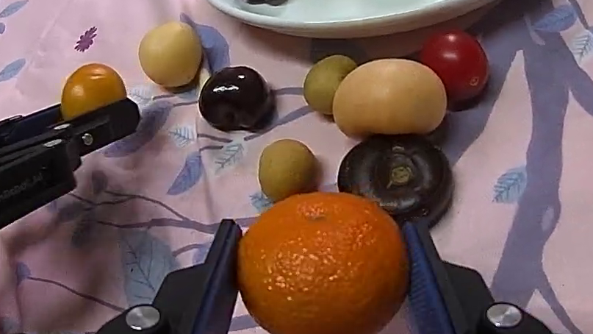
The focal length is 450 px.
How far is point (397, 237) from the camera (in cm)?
10.9
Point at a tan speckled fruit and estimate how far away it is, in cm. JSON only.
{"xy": [288, 168], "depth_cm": 18.1}
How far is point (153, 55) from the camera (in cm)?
24.5
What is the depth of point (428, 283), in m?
0.09
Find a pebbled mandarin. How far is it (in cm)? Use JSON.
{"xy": [321, 261], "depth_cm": 10.0}
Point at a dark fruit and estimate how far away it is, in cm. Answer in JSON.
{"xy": [235, 98], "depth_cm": 21.3}
